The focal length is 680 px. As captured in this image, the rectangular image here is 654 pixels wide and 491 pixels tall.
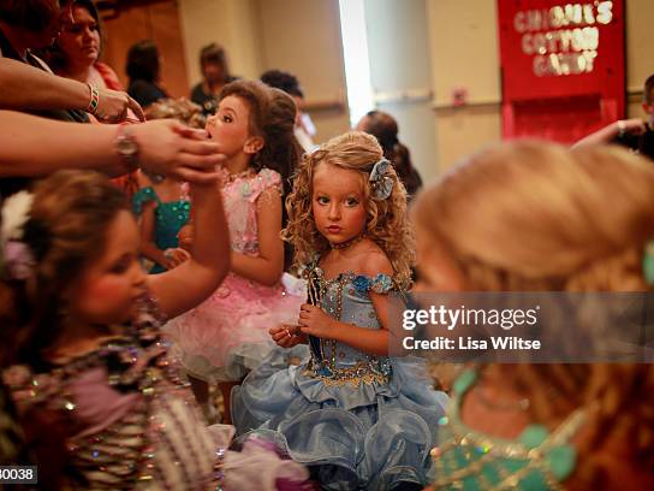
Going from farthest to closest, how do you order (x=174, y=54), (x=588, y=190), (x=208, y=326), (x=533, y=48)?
(x=174, y=54)
(x=208, y=326)
(x=533, y=48)
(x=588, y=190)

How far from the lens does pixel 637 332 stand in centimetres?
63

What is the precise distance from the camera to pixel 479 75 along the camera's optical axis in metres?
1.16

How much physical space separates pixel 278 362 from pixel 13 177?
2.31 feet

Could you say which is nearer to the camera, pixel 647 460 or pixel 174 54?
pixel 647 460

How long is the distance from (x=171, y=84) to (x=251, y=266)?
77.3 inches

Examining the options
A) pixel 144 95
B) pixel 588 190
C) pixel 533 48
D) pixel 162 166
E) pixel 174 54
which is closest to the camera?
pixel 588 190

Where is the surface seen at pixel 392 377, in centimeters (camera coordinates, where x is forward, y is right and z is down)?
(119, 11, 23)

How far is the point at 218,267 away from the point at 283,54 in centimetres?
155

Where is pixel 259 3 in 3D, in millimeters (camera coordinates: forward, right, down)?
(2053, -205, -731)

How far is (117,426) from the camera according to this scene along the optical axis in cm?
75

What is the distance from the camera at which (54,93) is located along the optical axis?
0.90 m

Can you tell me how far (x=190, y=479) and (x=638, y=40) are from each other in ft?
2.86

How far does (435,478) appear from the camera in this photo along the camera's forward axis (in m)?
0.81

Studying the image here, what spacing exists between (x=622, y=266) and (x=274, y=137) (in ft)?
2.82

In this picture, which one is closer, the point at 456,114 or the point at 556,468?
the point at 556,468

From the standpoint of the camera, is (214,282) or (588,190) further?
(214,282)

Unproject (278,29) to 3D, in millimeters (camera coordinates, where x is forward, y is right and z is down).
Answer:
(2122, -152, -673)

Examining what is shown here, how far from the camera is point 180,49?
3.00 metres

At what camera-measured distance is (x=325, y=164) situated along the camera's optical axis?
3.80 ft

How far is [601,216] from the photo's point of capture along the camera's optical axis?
58 centimetres

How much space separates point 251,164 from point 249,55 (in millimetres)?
1124

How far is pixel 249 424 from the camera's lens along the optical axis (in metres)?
1.21
